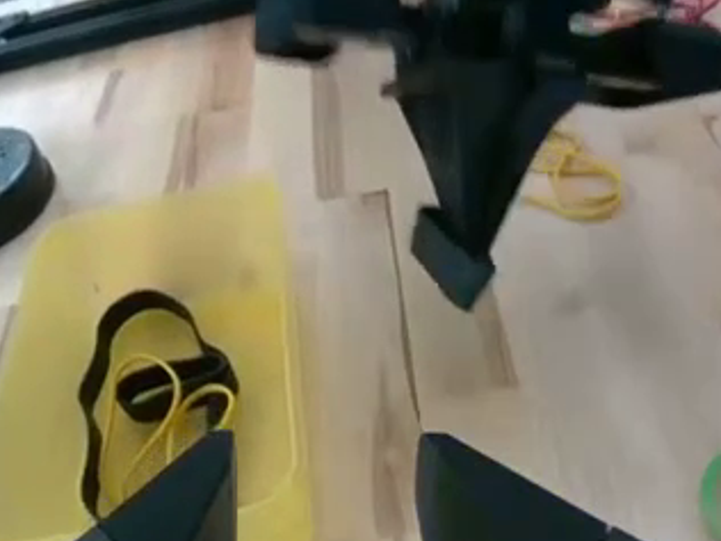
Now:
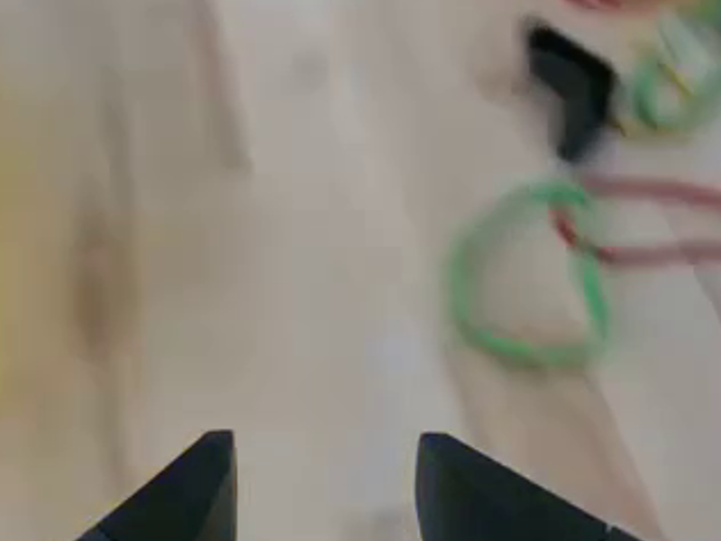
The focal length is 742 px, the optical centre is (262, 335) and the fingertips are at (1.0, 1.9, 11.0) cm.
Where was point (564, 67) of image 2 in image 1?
out of view
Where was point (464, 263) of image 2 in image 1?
[720, 484]
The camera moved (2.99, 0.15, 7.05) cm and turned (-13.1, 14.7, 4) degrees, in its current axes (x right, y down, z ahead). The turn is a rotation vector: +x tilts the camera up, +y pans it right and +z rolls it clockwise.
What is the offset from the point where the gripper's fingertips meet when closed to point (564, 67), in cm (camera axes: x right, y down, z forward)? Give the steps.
In image 1: out of view, so can't triangulate
Estimated depth ≈ 25.3 cm
Right of the camera = (x - centre x) * depth / focal length = (564 - 262) * 25.3 / 742 = 10.3 cm
Down from the camera = (y - centre y) * depth / focal length = (67 - 335) * 25.3 / 742 = -9.1 cm
Offset = (right, down, depth) - fingertips = (10.3, -9.1, 25.3) - (1.0, 1.9, 11.0) = (9.3, -11.0, 14.3) cm
Would closing now pinch that exact spot? no
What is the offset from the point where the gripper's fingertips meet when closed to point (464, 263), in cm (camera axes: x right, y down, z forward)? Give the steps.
In image 1: (720, 484)
Lens distortion: small, but the shift is too small to rely on once the turn is undone
Estimated depth ≈ 24.0 cm
Right of the camera = (x - centre x) * depth / focal length = (464 - 262) * 24.0 / 742 = 6.5 cm
Down from the camera = (y - centre y) * depth / focal length = (263 - 335) * 24.0 / 742 = -2.3 cm
Offset = (right, down, depth) - fingertips = (6.5, -2.3, 24.0) - (1.0, 1.9, 11.0) = (5.5, -4.2, 13.0) cm
Would closing now pinch that exact spot? no
